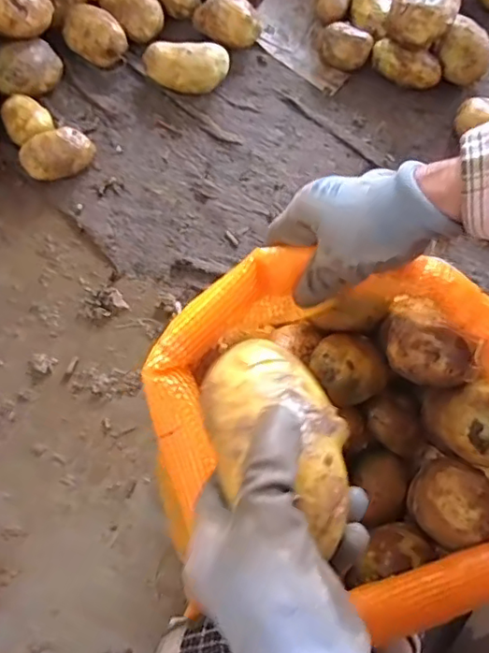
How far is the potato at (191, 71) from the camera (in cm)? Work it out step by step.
Endpoints: (143, 63), (230, 65)
Actual size ≈ 11.2 cm
Size in the image = √((230 - 143)² + (65 - 63)²) = 87 px
Focal length ≈ 570 px
Depth = focal length · actual size / size in the image = 570 · 11.2 / 87 = 73.4 cm
